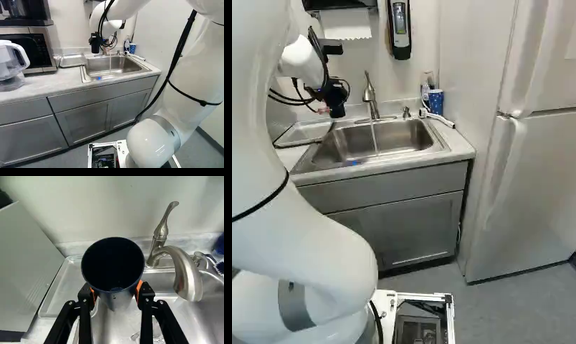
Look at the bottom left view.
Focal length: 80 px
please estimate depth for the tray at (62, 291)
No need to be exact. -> 373 mm
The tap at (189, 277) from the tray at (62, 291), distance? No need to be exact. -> 449 mm
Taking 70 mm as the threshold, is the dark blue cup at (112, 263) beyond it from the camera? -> yep
